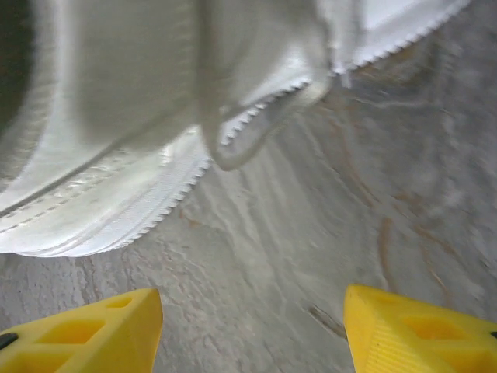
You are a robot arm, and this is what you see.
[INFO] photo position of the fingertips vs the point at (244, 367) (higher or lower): higher
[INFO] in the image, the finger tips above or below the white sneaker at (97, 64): below
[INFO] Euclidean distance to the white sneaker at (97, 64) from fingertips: 0.076m
